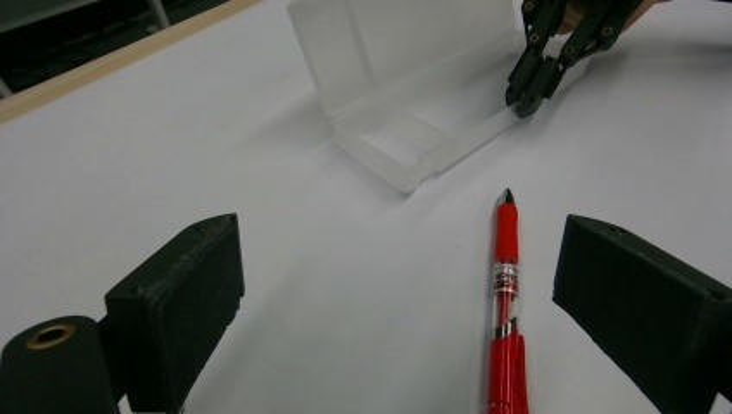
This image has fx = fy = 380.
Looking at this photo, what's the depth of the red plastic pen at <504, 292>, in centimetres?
17 cm.
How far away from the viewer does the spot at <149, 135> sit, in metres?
0.28 m.
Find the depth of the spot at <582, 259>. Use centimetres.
9 cm.
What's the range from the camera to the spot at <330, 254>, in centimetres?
20 cm.
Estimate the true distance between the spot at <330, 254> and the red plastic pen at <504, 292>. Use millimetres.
89 mm.
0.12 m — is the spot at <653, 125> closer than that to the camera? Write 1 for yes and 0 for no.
0
